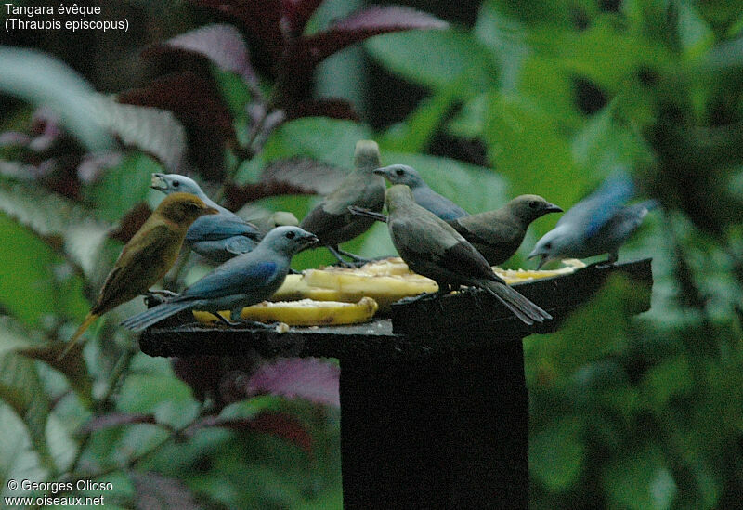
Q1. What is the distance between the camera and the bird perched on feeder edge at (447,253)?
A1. Roughly 102.0 centimetres

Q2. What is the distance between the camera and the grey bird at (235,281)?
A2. Roughly 103.6 centimetres

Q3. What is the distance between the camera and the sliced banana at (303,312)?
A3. Roughly 106.7 centimetres

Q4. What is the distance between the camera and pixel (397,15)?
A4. Roughly 136.8 centimetres

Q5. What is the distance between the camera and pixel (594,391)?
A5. Roughly 100.8 centimetres

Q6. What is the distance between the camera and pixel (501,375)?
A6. Roughly 121.1 centimetres

